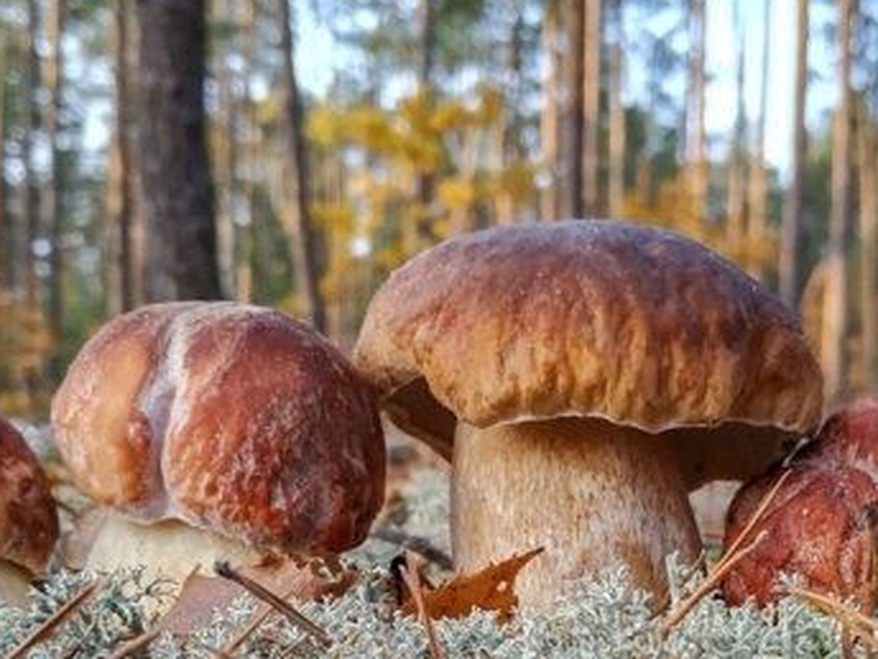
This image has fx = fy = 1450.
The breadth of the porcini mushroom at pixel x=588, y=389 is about 9.5 cm.
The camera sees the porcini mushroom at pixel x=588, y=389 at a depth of 28.9 cm.
